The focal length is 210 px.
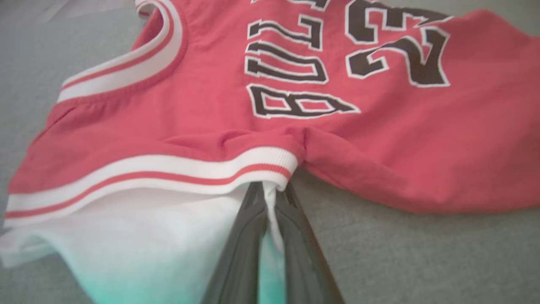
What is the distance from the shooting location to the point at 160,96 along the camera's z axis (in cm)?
14.1

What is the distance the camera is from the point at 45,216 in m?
0.103

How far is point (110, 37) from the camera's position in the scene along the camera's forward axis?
0.195 metres

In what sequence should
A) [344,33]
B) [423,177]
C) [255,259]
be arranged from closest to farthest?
1. [255,259]
2. [423,177]
3. [344,33]

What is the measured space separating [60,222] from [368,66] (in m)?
0.203

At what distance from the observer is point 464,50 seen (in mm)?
150

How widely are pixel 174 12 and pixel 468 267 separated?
0.829 ft

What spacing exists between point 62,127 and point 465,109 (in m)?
0.259

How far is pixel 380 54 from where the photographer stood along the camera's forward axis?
0.139 metres

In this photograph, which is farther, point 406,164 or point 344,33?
point 344,33

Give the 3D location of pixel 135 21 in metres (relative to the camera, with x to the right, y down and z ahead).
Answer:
(-0.144, -0.150, 0.213)

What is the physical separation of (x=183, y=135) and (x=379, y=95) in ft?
0.397

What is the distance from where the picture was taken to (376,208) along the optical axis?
0.107m

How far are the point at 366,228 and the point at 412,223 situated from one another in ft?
0.081

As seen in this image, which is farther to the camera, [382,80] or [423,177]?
[382,80]

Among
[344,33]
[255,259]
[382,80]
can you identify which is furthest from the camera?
[344,33]

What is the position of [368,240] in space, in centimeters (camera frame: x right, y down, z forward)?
(4.8, 3.9, 10.0)

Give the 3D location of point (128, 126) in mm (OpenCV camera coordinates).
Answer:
(-91, -23, 130)

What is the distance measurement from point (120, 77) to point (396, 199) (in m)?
0.186

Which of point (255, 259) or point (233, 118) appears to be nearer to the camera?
point (255, 259)

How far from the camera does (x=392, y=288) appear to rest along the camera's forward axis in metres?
0.092

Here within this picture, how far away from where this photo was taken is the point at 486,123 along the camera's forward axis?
12.0 cm

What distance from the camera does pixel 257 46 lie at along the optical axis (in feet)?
0.469
